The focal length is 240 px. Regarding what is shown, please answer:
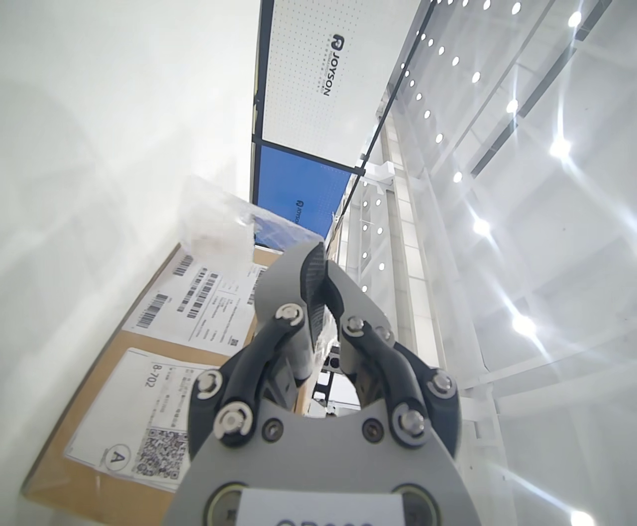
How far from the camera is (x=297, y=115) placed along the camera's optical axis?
2064 mm

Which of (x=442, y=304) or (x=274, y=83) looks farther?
(x=442, y=304)

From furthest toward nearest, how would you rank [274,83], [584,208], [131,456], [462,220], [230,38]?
[462,220]
[584,208]
[274,83]
[230,38]
[131,456]

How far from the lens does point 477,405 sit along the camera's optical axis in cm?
437.1

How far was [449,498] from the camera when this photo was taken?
0.159ft

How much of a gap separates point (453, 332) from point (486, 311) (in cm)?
89.3

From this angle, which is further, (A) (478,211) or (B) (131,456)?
(A) (478,211)

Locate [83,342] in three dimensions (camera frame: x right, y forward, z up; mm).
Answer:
(-164, 151, -54)

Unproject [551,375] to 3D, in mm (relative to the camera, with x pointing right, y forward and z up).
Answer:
(3492, 3433, -1759)

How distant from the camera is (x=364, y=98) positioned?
6.217 ft

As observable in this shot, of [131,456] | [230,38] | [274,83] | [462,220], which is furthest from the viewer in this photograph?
[462,220]

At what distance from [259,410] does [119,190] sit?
17.3cm

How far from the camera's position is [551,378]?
3.429 metres

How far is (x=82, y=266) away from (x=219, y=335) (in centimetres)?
10.4

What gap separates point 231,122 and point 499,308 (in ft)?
17.716

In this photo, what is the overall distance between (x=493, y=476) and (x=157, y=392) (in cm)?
589.6

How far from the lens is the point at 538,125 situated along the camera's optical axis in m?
3.840

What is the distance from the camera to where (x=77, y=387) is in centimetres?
15.2

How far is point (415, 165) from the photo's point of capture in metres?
6.777

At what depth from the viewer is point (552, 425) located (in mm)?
3247

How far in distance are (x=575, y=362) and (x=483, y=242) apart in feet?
8.255

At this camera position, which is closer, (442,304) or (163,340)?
(163,340)

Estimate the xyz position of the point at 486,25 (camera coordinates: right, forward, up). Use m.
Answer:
(3.473, 4.601, 5.133)
